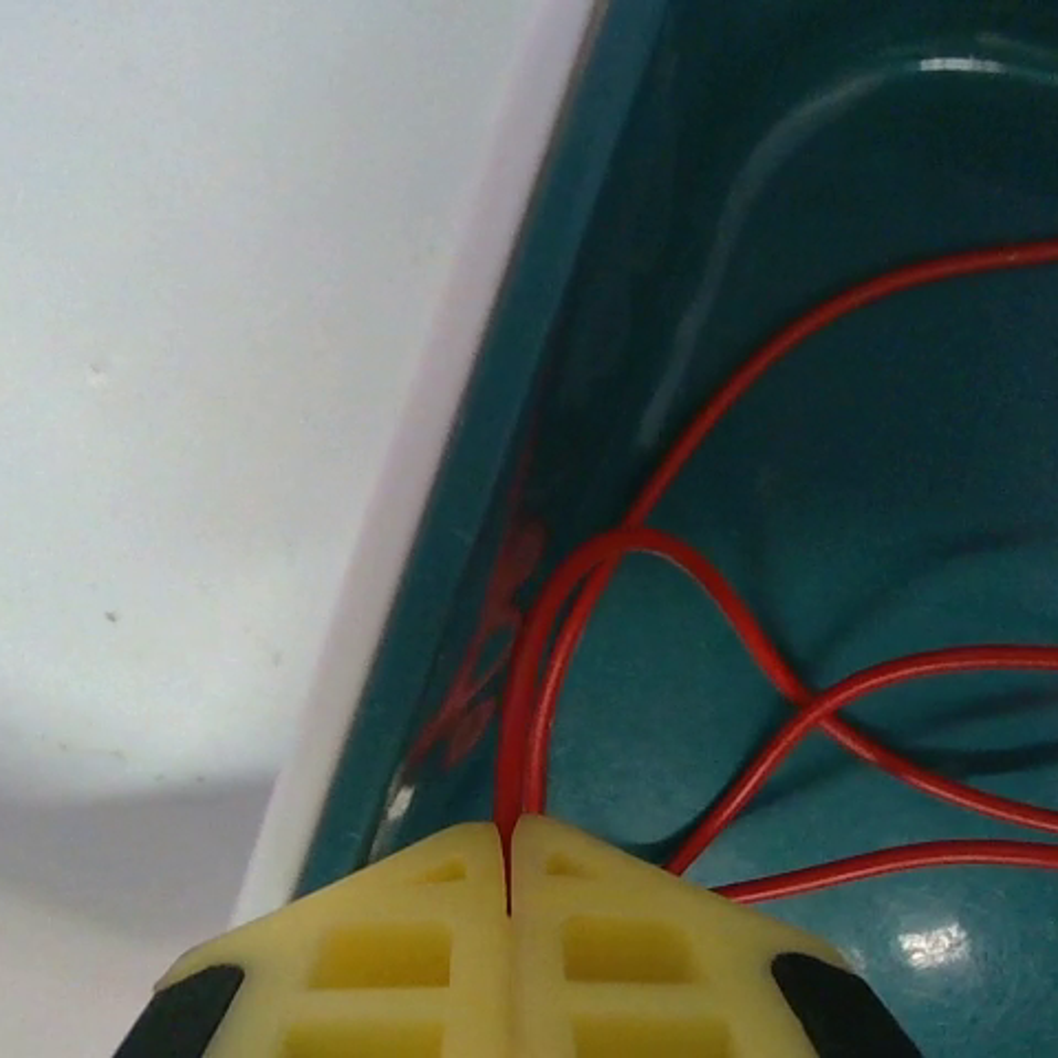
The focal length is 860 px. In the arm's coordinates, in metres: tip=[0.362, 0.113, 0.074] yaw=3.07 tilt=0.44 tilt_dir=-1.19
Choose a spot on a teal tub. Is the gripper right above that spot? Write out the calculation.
Teal tub: at (926, 441)
Spot straight below the gripper: (569, 727)
Error right in the image ≈ 0.057 m
Error up in the image ≈ 0.046 m
Image right, in the arm's axes = (cos(yaw), sin(yaw)) = (cos(3.07), sin(3.07)) = (-0.997, 0.072)
Image up, in the arm's axes = (-sin(yaw), cos(yaw)) = (-0.072, -0.997)
Move = error right · image right + error up · image up = 0.057 · (-0.997, 0.072) + 0.046 · (-0.072, -0.997) = (-0.060, -0.042) m
New position = tip + move = (0.362, 0.113) + (-0.060, -0.042) = (0.302, 0.071) m
Length of the move = √((-0.060)² + (-0.042)²) = 0.073 m
Lined up (within 0.02 m)? 0.073 ≥ 0.02, so no
